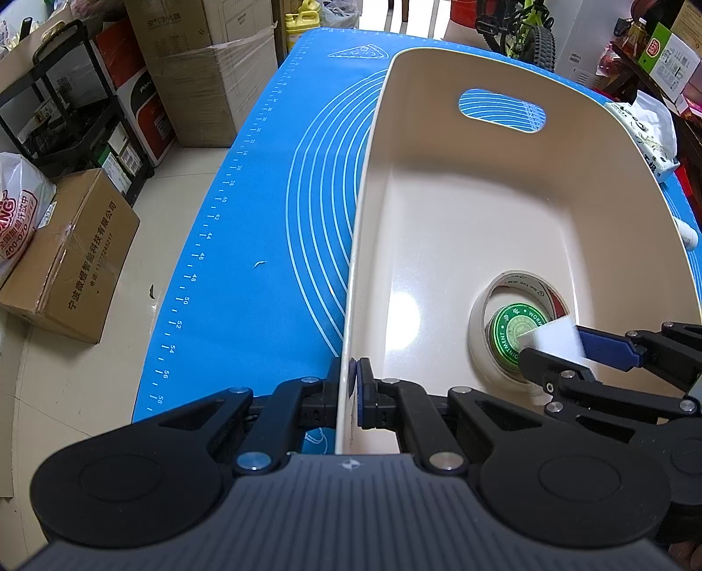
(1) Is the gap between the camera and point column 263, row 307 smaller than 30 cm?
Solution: Yep.
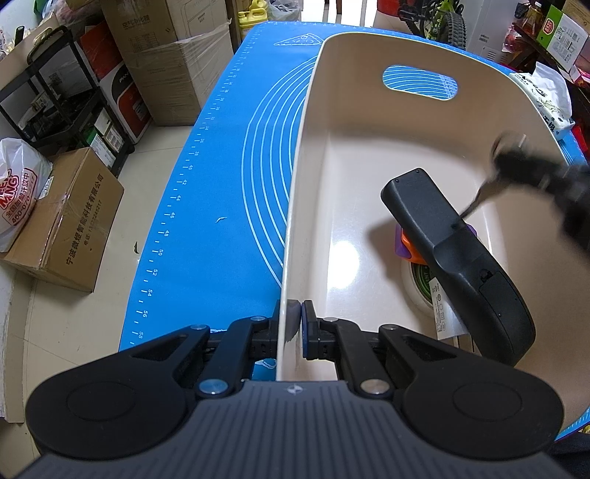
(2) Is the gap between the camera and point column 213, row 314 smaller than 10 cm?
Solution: Nope.
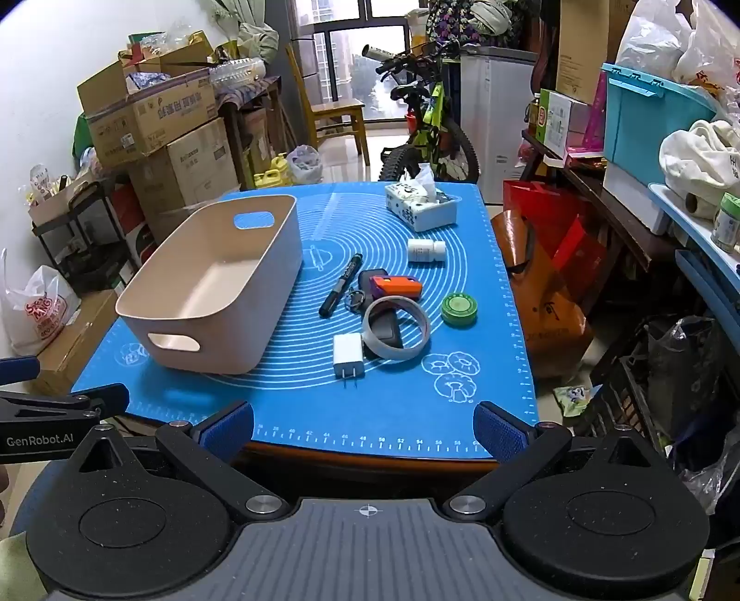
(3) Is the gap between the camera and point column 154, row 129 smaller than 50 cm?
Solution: Nope.
